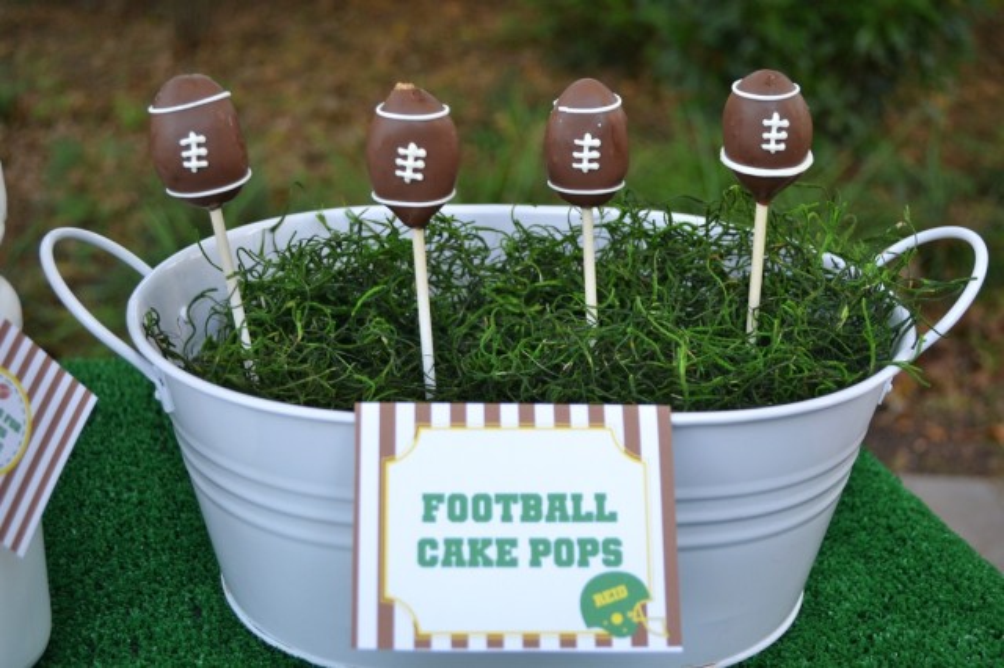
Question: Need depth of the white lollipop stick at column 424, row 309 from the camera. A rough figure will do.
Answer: 58cm, roughly.

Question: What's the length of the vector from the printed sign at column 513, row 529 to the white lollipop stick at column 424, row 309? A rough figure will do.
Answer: I get 9cm.

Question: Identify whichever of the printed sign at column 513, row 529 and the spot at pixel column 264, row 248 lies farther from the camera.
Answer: I think the spot at pixel column 264, row 248.

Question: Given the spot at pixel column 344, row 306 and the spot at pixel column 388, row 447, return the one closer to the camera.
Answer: It looks like the spot at pixel column 388, row 447 is nearer.

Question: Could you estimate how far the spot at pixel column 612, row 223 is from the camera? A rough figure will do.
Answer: I'd estimate 67cm.

